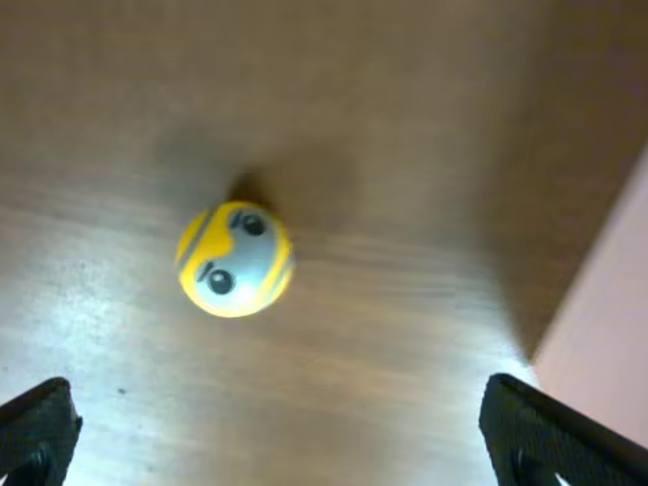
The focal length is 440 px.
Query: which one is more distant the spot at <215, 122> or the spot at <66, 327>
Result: Farther: the spot at <66, 327>
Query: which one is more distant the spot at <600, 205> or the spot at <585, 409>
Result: Farther: the spot at <585, 409>
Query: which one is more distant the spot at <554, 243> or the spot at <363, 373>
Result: Farther: the spot at <363, 373>
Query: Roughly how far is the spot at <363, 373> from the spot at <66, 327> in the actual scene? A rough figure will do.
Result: I get 0.22 meters.
